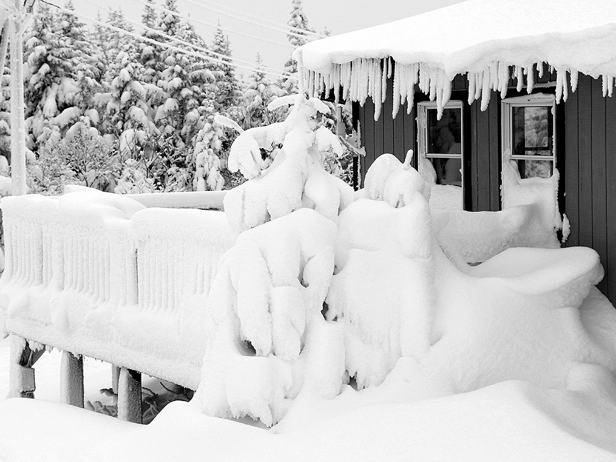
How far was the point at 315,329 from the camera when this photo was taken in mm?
6187

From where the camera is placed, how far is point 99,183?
107 ft

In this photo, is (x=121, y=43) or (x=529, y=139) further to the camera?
(x=121, y=43)

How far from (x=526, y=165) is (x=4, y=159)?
24.6 meters

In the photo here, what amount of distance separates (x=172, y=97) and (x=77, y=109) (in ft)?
14.1

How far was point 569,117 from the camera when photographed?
25.4 ft

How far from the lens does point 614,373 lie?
6897 mm

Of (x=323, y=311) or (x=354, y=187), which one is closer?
(x=323, y=311)

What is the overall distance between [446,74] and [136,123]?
30.0m

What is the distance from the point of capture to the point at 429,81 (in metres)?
8.44

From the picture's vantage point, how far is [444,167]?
31.4ft

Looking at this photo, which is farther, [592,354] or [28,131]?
[28,131]

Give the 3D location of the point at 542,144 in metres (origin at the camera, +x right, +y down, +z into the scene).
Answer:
(2.37, -0.88, 8.23)

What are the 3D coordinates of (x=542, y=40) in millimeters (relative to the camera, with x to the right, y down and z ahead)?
(1915, -1557, 6643)

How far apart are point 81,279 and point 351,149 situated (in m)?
3.40

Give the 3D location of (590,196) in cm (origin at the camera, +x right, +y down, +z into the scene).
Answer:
(265, -33, 762)

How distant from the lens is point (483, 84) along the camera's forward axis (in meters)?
7.56

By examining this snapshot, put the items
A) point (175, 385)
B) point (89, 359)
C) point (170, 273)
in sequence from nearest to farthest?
point (170, 273), point (175, 385), point (89, 359)

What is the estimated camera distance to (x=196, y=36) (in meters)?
40.0

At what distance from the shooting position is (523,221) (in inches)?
313

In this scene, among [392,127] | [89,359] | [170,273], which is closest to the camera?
[170,273]

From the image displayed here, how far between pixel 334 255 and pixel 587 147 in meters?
2.82

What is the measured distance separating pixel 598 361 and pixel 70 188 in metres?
7.36
